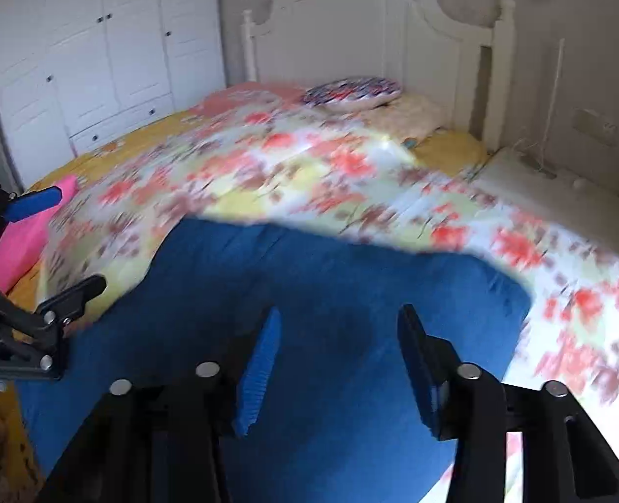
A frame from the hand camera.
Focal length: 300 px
closest to lens, the floral quilt at [287, 158] or the surface at [222, 101]	floral quilt at [287, 158]
camera-to-white headboard at [377, 26] distance (mm)	974
3D distance between the surface at [551, 197] and the white headboard at [377, 26] (mm)	940
true distance the floral quilt at [287, 158] to the surface at [283, 55] (mm)	1312
d_depth(the surface at [211, 17], the surface at [551, 197]) (mm)	981
the surface at [312, 81] to the surface at [222, 101] straight line (mm)	475
